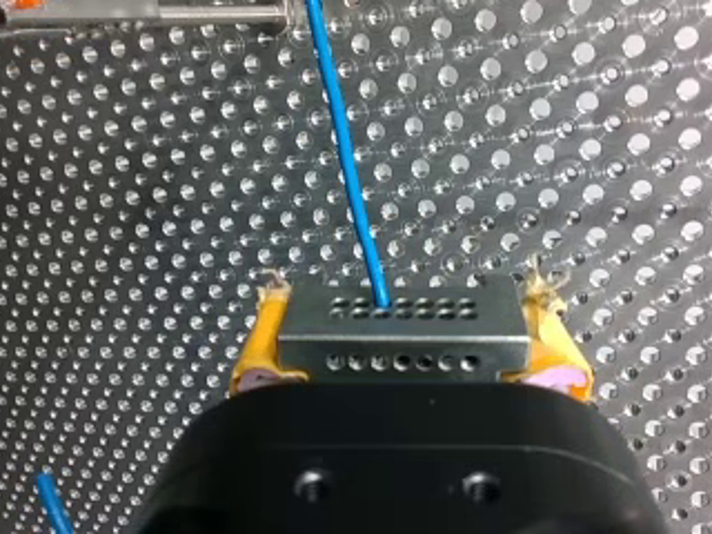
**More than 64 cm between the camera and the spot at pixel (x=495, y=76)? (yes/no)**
No.

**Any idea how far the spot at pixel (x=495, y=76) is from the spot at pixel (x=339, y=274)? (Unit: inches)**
Approximately 5.2 in.

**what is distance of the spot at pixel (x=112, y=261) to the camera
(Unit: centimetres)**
Approximately 42.4 cm.

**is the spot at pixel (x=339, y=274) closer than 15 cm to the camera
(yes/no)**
No.

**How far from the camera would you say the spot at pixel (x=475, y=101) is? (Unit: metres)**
Approximately 0.302 m.

